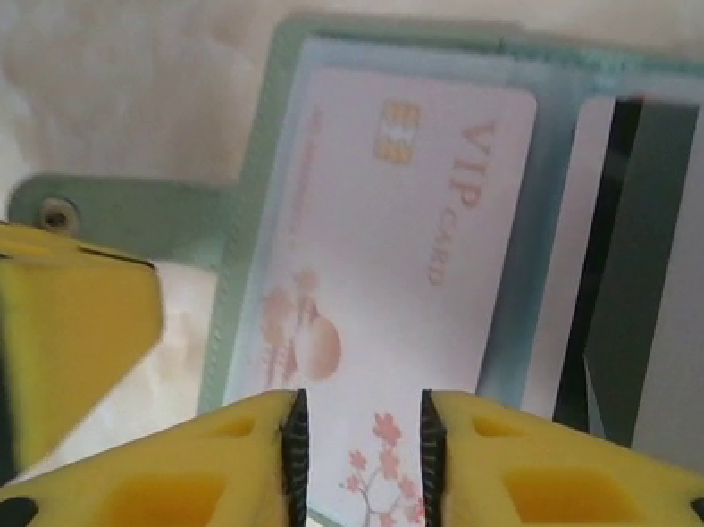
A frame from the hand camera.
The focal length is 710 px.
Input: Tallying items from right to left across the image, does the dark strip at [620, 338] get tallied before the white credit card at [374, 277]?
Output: Yes.
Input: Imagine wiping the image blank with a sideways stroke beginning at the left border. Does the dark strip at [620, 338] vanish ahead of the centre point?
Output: No.
